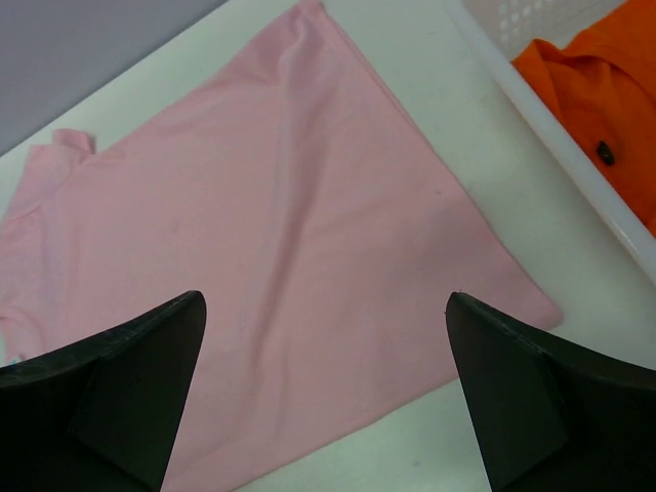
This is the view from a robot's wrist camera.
If the orange t-shirt at pixel 596,82 were picked up and set down at the pink t-shirt at pixel 285,194, it would have traveled across the image to the left.
The pink t-shirt at pixel 285,194 is the target; the vertical direction the orange t-shirt at pixel 596,82 needs to travel in the image is down.
